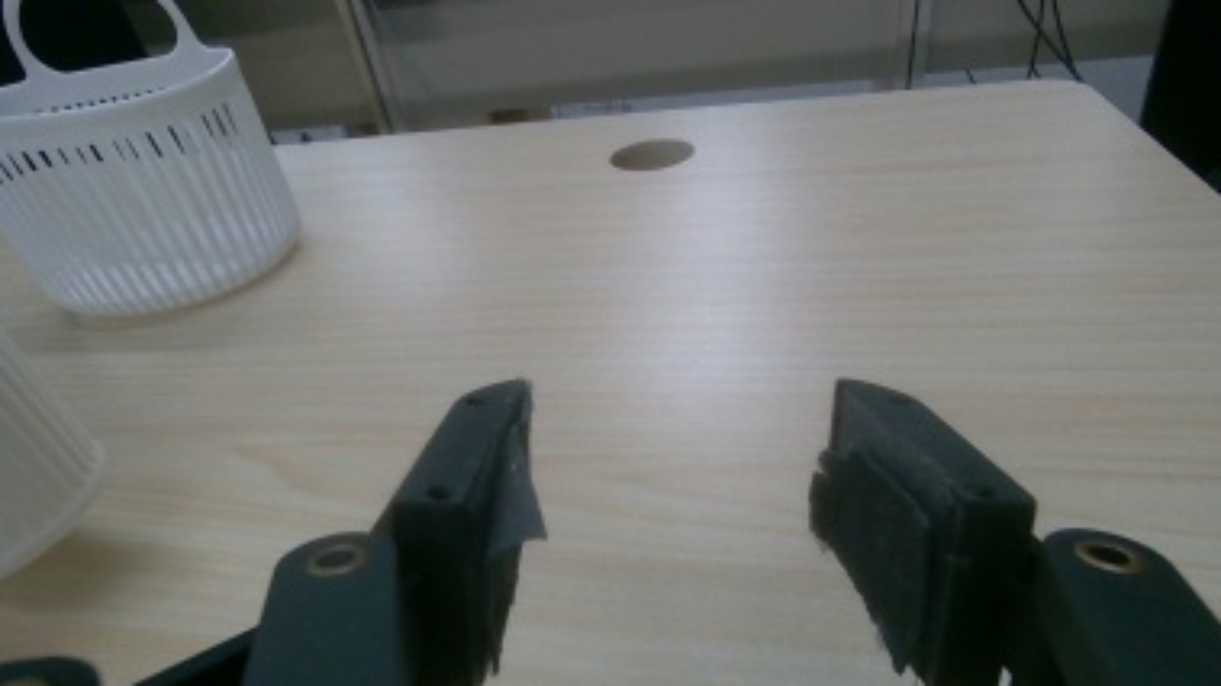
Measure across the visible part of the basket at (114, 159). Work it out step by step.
Physical size ≈ 13.1 cm
Opposite edges: (5, 231), (235, 61)
Apparent size = sqrt((235 - 5)^2 + (231 - 61)^2) = 286 px
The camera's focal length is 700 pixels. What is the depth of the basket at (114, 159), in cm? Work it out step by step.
Depth = focal length * physical size / apparent size = 700 * 13.1 / 286 = 32.1 cm
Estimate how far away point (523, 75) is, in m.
1.621
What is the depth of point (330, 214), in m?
0.412
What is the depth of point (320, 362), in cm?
28.5
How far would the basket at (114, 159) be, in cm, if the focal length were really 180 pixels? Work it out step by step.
Depth = focal length * physical size / apparent size = 180 * 13.1 / 286 = 8.2 cm
